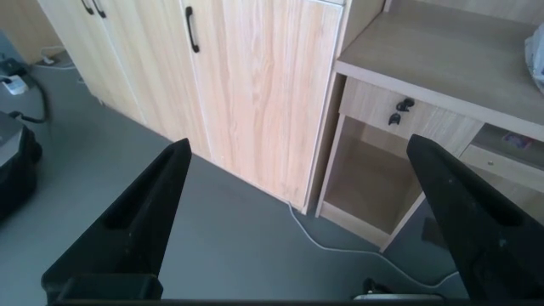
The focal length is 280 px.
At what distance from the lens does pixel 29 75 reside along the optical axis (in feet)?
5.760

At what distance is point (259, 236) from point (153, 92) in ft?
2.360

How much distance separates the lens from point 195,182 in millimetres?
1225

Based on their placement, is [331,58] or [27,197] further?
[27,197]

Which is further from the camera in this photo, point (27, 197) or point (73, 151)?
point (73, 151)

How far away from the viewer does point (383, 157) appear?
1146 mm

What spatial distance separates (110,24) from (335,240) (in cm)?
114.4

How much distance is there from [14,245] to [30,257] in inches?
3.86

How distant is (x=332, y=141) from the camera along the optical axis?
2.805ft

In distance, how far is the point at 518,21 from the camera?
2.428 feet

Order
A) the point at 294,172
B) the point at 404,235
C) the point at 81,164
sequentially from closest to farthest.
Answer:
the point at 294,172, the point at 404,235, the point at 81,164

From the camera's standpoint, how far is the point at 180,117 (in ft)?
3.686

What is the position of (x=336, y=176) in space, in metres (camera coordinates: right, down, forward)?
(0.234, 0.063, 1.023)

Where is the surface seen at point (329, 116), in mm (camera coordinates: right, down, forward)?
(150, -112, 731)

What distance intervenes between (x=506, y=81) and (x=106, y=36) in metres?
1.253

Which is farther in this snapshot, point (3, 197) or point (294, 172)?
point (3, 197)

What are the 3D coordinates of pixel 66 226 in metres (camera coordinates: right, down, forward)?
(-0.832, 0.270, 1.110)

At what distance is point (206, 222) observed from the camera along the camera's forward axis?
3.635ft

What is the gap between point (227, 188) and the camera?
3.949ft

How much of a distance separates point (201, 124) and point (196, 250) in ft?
1.563

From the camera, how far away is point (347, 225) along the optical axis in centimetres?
105.5

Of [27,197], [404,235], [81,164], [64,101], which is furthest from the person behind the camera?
[64,101]

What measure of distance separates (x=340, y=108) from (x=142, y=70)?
2.604 feet
